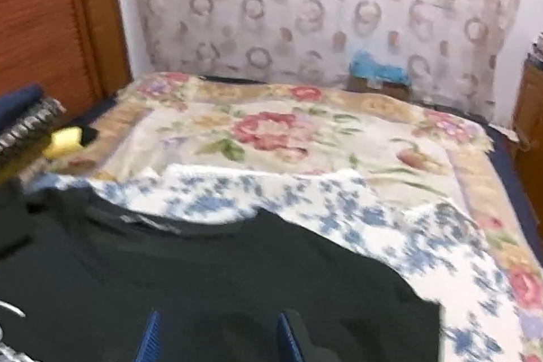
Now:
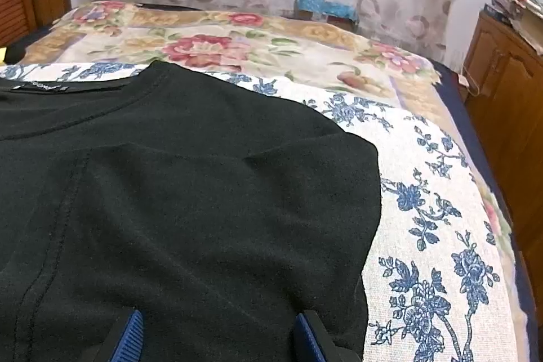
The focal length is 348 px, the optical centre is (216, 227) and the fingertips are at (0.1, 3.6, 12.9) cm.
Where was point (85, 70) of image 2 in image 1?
[188, 204]
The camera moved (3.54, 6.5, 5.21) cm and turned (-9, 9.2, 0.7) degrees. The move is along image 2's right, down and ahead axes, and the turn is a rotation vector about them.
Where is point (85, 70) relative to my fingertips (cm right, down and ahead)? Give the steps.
Match in image 1: (188, 204)
Lens distortion: too large to triangulate
Depth ≈ 26.7 cm
Right of the camera ≈ -11.5 cm
Down from the camera ≈ -13.9 cm
Offset = (right, down, depth) - fingertips = (-11.5, -13.9, 26.7) - (0.1, 3.6, 12.9) = (-11.6, -17.5, 13.8) cm
Is that point where the fingertips would close? no
